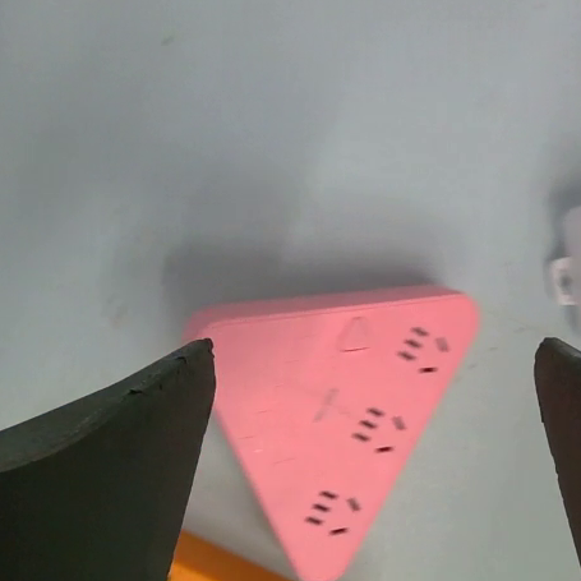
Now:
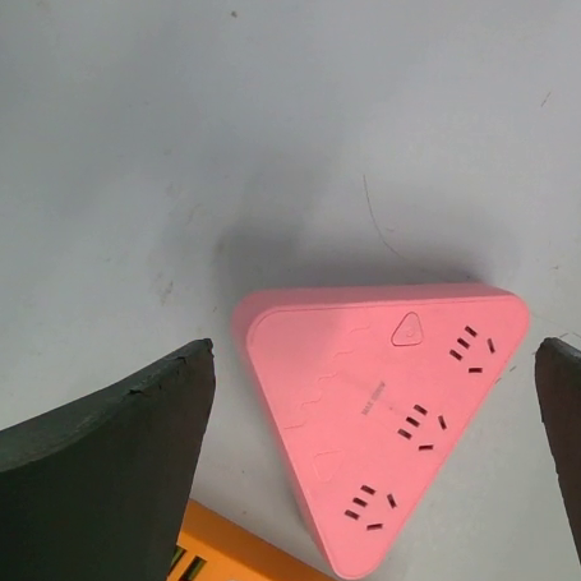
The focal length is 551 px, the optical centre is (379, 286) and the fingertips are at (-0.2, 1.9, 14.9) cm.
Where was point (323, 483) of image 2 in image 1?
[282, 491]
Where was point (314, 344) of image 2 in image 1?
[263, 354]
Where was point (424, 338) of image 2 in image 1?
[373, 341]
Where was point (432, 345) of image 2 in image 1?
[382, 348]
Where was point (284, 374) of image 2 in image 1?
[235, 386]
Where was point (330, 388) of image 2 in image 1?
[281, 397]
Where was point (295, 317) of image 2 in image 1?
[243, 329]
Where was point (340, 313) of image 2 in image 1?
[287, 322]
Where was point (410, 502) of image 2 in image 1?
[374, 505]
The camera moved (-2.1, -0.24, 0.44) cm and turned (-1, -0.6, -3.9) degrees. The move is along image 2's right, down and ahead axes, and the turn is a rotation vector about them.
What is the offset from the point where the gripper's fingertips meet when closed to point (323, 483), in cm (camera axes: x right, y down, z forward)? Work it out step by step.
In image 1: (282, 491)
Lens distortion: small
With the camera's turn undone = (282, 491) rotated by (1, 0.6, 3.9) degrees = (275, 473)
Disparity in x = 275 - 323 = -48 px
Pixels from centre = 275 - 379 = -104 px
Depth = (focal length × move right - pixels from centre × move ahead) / disparity = (551 × (-2.1) - (-104) × 0.44) / (-48) = (-1157.1 - (-45.76)) / (-48) = -1111.34 / (-48) = 23.2 cm
Right of the camera = (x - centre x) × depth / focal length = (323 - 379) × 23.2 / 551 = -2.4 cm
Down from the camera = (y - centre y) × depth / focal length = (483 - 286) × 23.2 / 551 = 8.3 cm
From the fingertips = (right, down, depth) - fingertips = (-2.4, 8.3, 23.2) - (-0.2, 1.9, 14.9) = (-2.2, 6.4, 8.3) cm
Would closing now pinch that exact spot? no
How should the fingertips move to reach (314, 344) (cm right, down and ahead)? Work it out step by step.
In image 1: (263, 354)
Lens distortion: small
With the camera's turn undone = (263, 354) rotated by (1, 0.6, 3.9) degrees = (265, 336)
Disparity in x = 265 - 314 = -49 px
Pixels from centre = 265 - 379 = -114 px
Depth = (focal length × move right - pixels from centre × move ahead) / disparity = (551 × (-2.1) - (-114) × 0.44) / (-49) = (-1157.1 - (-50.16)) / (-49) = -1106.94 / (-49) = 22.6 cm
Right of the camera = (x - centre x) × depth / focal length = (314 - 379) × 22.6 / 551 = -2.7 cm
Down from the camera = (y - centre y) × depth / focal length = (344 - 286) × 22.6 / 551 = 2.4 cm
From the fingertips = (right, down, depth) - fingertips = (-2.7, 2.4, 22.6) - (-0.2, 1.9, 14.9) = (-2.5, 0.5, 7.7) cm
Would closing now pinch that exact spot? no
